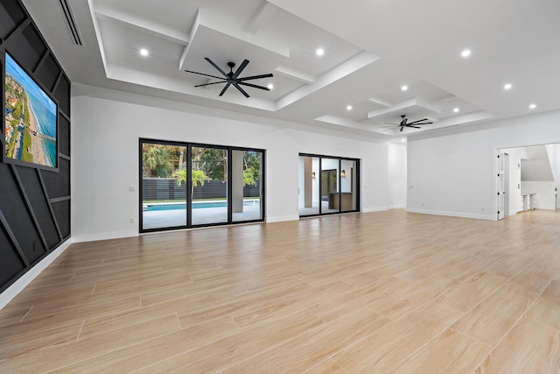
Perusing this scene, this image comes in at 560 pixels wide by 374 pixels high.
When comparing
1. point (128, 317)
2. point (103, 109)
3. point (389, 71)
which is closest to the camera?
point (128, 317)

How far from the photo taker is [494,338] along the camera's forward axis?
1.80 m

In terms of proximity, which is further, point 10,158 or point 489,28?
point 489,28

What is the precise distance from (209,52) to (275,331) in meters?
4.09

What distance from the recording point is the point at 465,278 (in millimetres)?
2959

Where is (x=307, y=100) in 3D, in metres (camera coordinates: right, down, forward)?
(0.67, -2.10, 5.85)

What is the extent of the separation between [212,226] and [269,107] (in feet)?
11.7

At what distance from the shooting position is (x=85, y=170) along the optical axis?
16.1 feet

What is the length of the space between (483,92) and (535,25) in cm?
256

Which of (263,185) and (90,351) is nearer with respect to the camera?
(90,351)

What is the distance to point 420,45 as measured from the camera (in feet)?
11.7

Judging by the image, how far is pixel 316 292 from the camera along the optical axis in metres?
2.59

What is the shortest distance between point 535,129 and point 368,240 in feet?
21.4

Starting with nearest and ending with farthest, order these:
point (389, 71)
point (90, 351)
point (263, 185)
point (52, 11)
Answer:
point (90, 351)
point (52, 11)
point (389, 71)
point (263, 185)

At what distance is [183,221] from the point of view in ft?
20.3

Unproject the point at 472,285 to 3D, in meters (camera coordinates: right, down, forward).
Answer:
(2.18, 1.12, 2.73)

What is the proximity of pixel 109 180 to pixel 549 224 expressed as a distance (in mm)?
11410

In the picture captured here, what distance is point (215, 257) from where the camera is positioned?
12.5 feet

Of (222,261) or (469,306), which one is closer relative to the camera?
(469,306)

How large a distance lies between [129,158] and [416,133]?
32.1 feet

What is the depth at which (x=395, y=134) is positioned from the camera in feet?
31.6

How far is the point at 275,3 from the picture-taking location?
2.74m

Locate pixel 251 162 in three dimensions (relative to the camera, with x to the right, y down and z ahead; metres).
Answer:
(-0.85, -0.73, 7.21)
